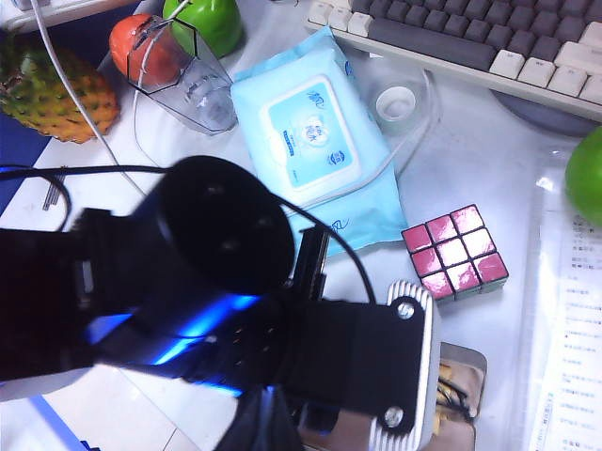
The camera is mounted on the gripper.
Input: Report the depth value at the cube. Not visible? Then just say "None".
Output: About 310 millimeters from the camera.
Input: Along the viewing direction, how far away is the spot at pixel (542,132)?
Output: Roughly 365 millimeters.
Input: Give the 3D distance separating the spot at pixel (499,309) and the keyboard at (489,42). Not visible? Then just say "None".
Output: Roughly 222 millimeters in a straight line.
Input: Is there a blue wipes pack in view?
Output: Yep.
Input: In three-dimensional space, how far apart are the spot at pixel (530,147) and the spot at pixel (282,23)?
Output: My estimate is 300 millimeters.
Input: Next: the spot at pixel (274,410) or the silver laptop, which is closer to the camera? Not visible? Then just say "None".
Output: None
